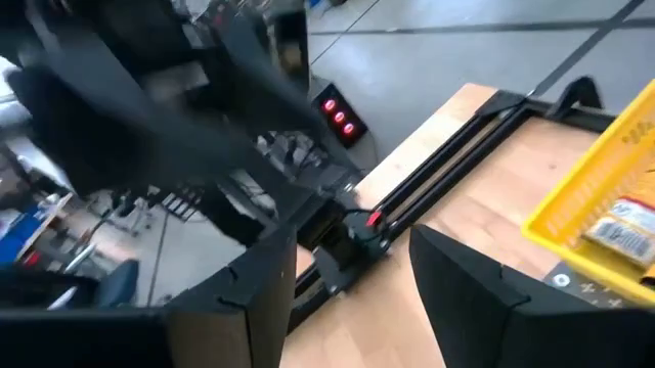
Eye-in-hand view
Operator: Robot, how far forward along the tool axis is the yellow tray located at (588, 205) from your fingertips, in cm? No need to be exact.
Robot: 10
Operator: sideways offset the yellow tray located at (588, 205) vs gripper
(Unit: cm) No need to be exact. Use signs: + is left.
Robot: -16
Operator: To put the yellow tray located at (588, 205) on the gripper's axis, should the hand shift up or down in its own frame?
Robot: down
